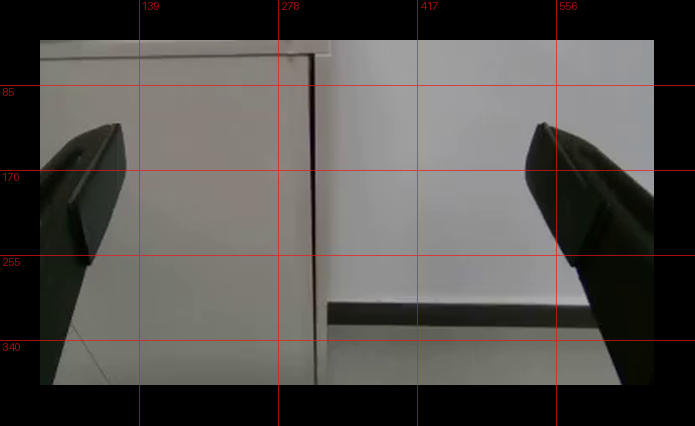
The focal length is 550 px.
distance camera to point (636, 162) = 87.6 centimeters.
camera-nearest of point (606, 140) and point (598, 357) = Point (606, 140).
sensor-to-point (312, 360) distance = 78.7 centimeters.
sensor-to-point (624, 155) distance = 85.5 centimeters.
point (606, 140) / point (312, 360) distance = 52.9 centimeters.
